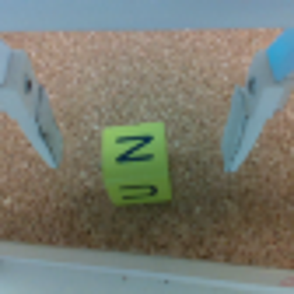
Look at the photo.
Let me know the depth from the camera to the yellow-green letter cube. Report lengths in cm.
19.7 cm

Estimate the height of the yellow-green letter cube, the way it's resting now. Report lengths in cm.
3.4 cm

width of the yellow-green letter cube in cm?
3.4 cm

